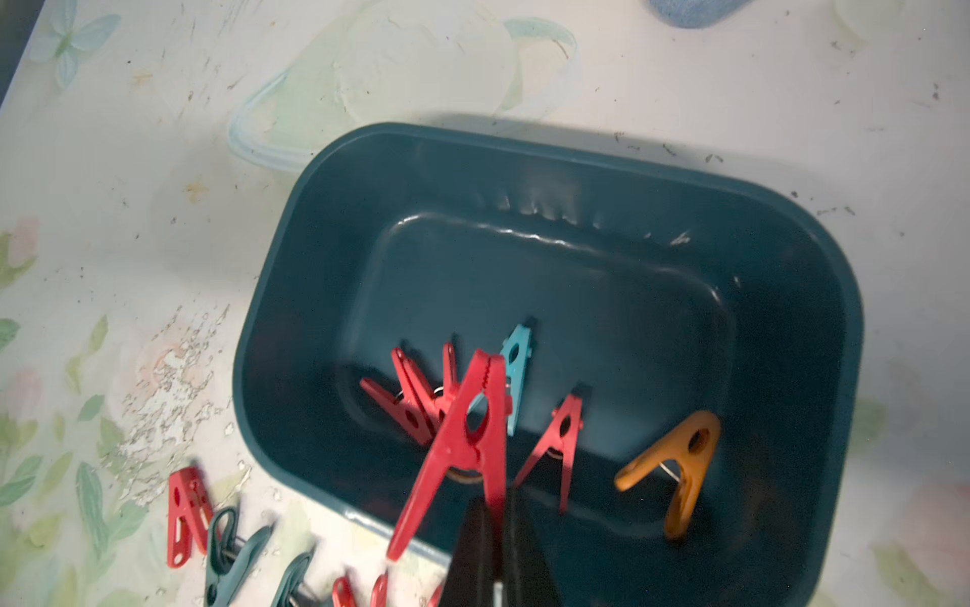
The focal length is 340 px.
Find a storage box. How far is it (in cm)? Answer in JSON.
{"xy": [273, 315], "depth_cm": 17.5}
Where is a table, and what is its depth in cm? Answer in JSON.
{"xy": [157, 158], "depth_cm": 29.4}
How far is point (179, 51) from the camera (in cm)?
30.9
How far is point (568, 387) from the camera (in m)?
0.194
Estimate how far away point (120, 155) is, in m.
0.304
